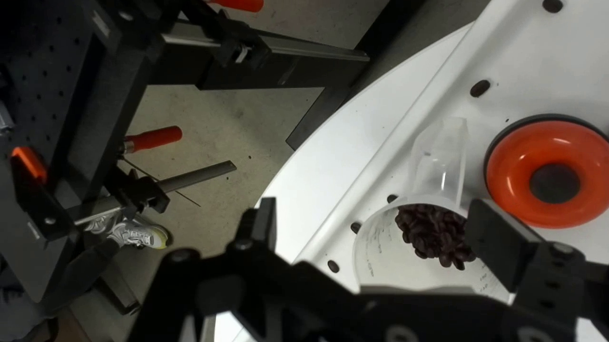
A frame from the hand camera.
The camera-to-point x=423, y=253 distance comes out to 27.1 cm.
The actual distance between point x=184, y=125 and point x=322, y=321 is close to 135.6 cm.
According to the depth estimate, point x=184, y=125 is 133.6 cm from the camera.
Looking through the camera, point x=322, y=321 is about 7.7 cm away.
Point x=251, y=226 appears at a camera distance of 12.7 cm.
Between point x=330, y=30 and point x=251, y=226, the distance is 96.1 cm.
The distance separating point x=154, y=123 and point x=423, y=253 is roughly 135.5 cm.
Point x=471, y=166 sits 24.6 cm from the camera.
